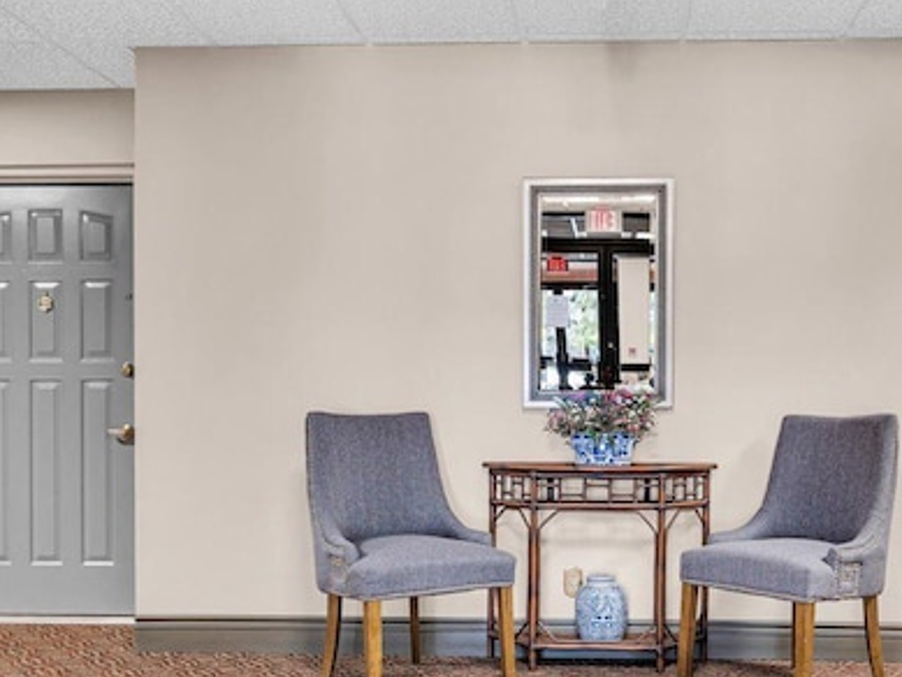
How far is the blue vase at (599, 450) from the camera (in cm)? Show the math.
Opposite edges: (570, 446), (636, 446)
Real size: about 23.3 cm
Size in the image = 636 - 570 = 66 px
Focal length: about 1080 px
Distance from the camera = focal length * real size / size in the image = 1080 * 23.3 / 66 = 381.3 cm
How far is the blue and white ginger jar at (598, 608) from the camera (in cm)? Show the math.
Opposite edges: (601, 573), (601, 642)
Real size: about 24.7 cm
Size in the image = 642 - 573 = 69 px
Distance from the camera = focal length * real size / size in the image = 1080 * 24.7 / 69 = 386.6 cm
